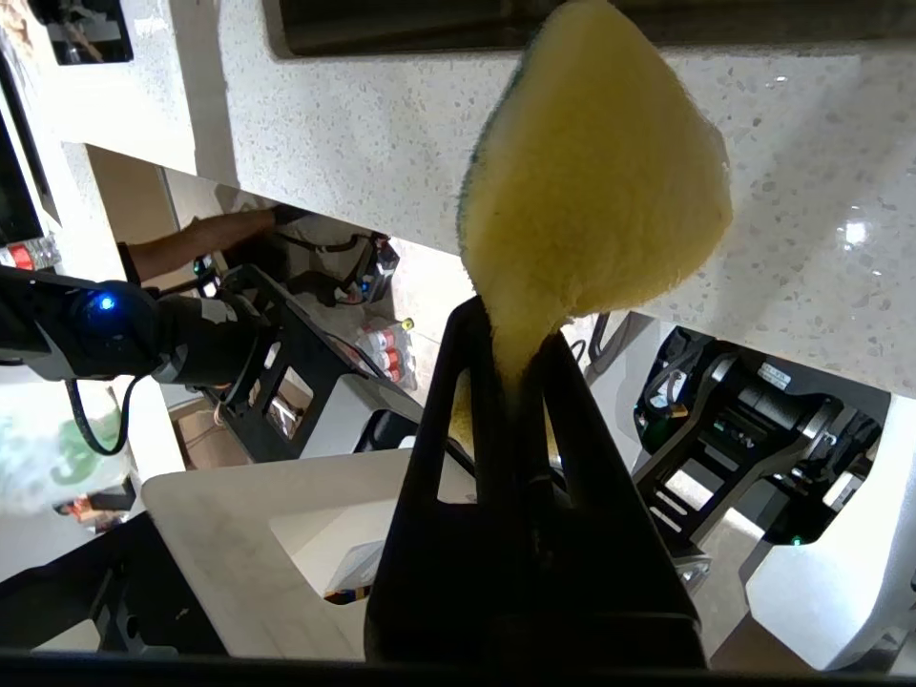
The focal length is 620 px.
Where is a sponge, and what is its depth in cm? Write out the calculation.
Position in the image: (593, 201)
Endpoints: (461, 258), (689, 95)
Size in the image = √((689 − 461)² + (258 − 95)²) = 280 px
Physical size ≈ 5.2 cm
Distance = focal length × physical size / size in the image = 620 × 5.2 / 280 = 11.5 cm
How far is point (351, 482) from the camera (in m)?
0.376
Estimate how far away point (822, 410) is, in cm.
85.7
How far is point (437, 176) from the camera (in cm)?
32.2
